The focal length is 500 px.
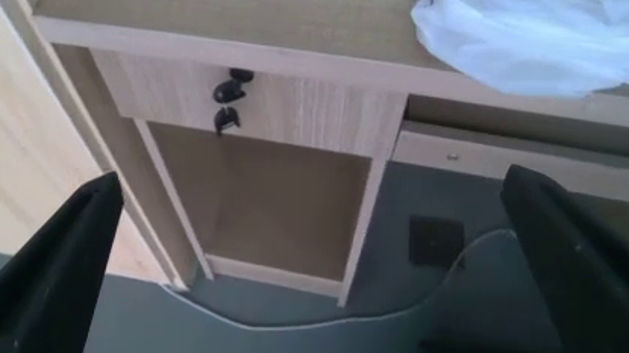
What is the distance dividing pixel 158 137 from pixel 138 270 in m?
0.401

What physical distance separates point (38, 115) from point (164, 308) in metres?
0.603

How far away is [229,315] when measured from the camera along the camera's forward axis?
99.7 centimetres

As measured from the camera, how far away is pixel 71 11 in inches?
15.98

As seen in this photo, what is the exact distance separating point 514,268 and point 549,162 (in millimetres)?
667

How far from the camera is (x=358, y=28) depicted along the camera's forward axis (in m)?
0.406

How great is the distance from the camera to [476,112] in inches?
18.63

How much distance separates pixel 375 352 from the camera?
0.974 metres

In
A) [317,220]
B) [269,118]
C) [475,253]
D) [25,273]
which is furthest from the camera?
[475,253]

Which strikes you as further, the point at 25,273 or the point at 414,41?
the point at 414,41

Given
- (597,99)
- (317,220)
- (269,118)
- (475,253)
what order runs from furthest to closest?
(475,253) > (317,220) > (269,118) > (597,99)

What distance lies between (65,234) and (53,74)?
425 mm

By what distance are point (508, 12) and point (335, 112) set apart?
0.586 feet

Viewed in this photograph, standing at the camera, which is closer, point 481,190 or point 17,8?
point 17,8

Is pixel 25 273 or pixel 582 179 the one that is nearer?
pixel 25 273

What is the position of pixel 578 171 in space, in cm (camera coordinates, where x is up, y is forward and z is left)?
(0.3, 48.7, -24.1)

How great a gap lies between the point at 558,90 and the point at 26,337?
1.198 feet

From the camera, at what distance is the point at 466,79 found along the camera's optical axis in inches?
15.21

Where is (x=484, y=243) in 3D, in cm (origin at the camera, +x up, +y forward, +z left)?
(-14.6, 110.6, -36.0)

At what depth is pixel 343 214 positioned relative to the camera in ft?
3.206

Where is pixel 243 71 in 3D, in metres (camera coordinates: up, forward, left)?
(0.091, 0.440, 0.064)

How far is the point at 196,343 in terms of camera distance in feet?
3.174

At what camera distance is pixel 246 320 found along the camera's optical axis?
99.5 cm
